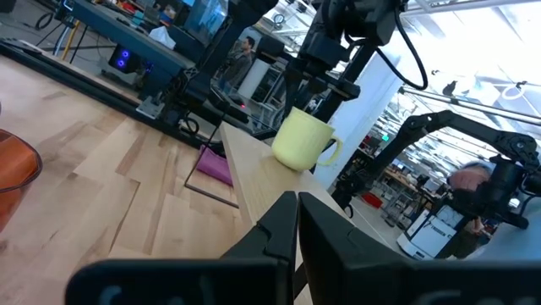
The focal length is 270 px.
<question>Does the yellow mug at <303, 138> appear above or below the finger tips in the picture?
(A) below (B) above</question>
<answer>(B)</answer>
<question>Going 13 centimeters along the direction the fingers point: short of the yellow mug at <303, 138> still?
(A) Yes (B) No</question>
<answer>(A)</answer>
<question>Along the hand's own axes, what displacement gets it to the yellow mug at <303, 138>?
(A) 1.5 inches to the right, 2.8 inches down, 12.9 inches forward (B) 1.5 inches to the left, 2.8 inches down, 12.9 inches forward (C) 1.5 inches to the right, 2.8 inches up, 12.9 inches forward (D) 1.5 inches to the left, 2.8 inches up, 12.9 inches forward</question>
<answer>(A)</answer>
